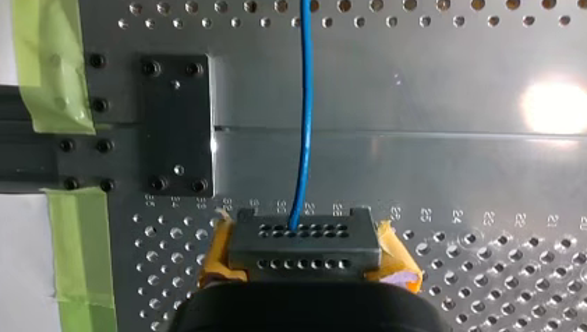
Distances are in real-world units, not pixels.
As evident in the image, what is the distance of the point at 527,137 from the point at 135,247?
287mm

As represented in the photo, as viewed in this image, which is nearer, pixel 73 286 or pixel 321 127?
pixel 321 127

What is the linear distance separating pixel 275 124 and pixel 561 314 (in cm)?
23.4

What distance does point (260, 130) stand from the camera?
0.957 ft

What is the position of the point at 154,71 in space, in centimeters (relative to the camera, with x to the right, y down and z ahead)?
(-9.4, -6.4, 28.8)

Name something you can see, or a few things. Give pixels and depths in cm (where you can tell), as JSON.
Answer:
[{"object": "blue cable", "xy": [307, 103]}, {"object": "black bracket", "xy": [176, 124], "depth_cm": 29.7}]

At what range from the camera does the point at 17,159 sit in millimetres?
325

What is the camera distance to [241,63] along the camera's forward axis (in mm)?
285

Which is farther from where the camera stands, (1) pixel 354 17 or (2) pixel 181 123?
(2) pixel 181 123

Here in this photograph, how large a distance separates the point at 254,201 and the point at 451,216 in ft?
0.447

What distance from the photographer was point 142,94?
11.73 inches

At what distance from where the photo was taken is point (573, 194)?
0.268m

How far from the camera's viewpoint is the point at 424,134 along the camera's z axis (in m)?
0.275

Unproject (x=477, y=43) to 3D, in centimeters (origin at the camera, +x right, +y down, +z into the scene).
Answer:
(11.3, -7.5, 26.0)

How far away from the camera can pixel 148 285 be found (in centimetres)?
32.8

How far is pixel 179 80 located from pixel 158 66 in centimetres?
1.7

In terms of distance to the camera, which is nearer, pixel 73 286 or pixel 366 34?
pixel 366 34

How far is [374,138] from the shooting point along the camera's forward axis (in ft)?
0.921
